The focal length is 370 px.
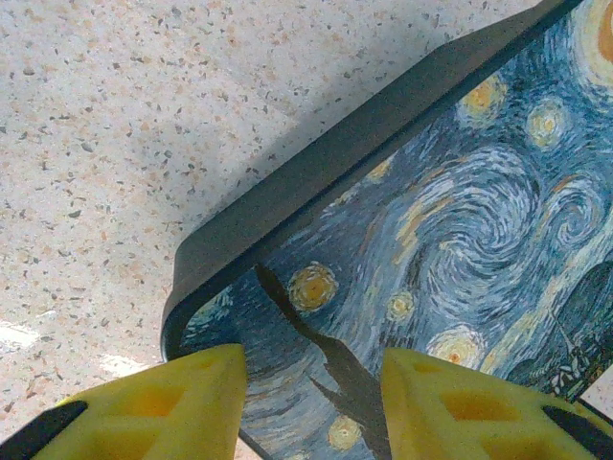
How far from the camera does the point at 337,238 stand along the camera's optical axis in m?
0.093

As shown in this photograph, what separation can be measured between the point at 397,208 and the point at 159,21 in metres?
0.115

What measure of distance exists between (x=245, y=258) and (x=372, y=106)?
3.86 inches

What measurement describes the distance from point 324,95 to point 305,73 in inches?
0.49

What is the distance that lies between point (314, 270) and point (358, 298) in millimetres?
16

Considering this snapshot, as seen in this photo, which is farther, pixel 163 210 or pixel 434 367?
pixel 163 210

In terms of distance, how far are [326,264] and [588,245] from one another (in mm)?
97

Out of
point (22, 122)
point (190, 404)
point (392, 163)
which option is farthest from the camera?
point (22, 122)

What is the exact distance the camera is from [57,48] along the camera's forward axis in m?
0.131

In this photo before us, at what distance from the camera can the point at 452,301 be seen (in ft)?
0.365

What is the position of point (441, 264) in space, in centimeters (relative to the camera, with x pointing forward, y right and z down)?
(10.7, 3.9, 1.0)

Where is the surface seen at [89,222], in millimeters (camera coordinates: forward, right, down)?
(144, -84, -3)

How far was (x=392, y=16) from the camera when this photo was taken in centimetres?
16.7

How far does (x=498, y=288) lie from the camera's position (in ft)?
0.382

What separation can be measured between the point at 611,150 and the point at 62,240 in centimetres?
19.7

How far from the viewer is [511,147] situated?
0.106 m

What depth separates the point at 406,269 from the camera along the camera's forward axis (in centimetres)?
10.3

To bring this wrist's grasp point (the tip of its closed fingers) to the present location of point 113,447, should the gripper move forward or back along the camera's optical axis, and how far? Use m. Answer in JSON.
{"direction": "back", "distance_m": 0.034}

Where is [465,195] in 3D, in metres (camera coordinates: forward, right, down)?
(0.105, 0.045, -0.009)

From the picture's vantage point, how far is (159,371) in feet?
0.244

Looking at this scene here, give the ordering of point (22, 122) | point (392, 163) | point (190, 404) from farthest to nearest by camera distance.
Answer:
point (22, 122)
point (392, 163)
point (190, 404)

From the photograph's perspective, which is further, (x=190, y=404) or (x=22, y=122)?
(x=22, y=122)

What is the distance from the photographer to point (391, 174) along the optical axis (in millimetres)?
95

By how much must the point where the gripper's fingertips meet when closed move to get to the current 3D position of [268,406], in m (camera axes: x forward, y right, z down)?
(0.005, -0.011, 0.013)

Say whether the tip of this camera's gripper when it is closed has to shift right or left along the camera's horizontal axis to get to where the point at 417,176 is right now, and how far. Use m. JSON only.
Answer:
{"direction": "right", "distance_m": 0.028}

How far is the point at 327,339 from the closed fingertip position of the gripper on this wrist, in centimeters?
0.9

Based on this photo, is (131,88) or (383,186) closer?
(383,186)
